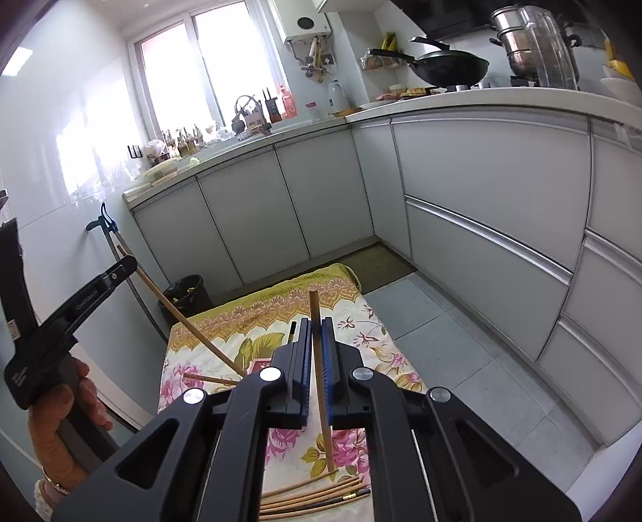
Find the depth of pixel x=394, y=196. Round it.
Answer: 102 cm
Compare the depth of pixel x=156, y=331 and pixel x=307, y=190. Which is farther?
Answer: Pixel x=307, y=190
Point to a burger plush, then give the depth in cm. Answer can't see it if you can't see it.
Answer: can't see it
